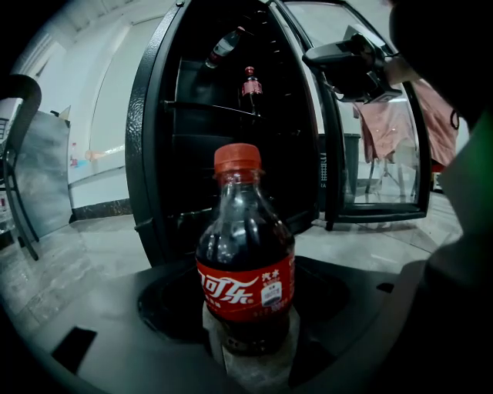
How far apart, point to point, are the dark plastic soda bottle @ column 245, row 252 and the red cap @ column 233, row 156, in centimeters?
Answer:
Straight-line distance, the dark plastic soda bottle @ column 245, row 252 to the red cap @ column 233, row 156: 8.1 centimeters.
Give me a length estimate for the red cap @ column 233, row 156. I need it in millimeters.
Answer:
The estimate for the length of the red cap @ column 233, row 156 is 44 millimeters.
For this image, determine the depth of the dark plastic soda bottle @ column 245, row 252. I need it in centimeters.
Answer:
The distance between the lens and the dark plastic soda bottle @ column 245, row 252 is 8.0 centimeters.
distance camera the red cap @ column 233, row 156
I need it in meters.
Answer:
Seen from the camera, the red cap @ column 233, row 156 lies at a depth of 0.102 meters.
